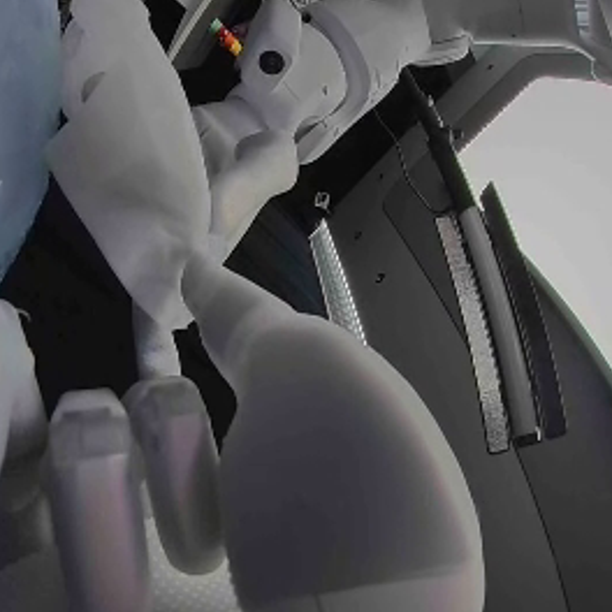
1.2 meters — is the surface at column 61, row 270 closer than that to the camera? Yes.
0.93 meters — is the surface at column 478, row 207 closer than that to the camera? Yes.
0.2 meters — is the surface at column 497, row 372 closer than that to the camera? No.
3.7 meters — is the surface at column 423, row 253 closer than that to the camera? Yes.
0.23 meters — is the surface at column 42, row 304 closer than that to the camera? No.
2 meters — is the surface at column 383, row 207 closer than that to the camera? No.
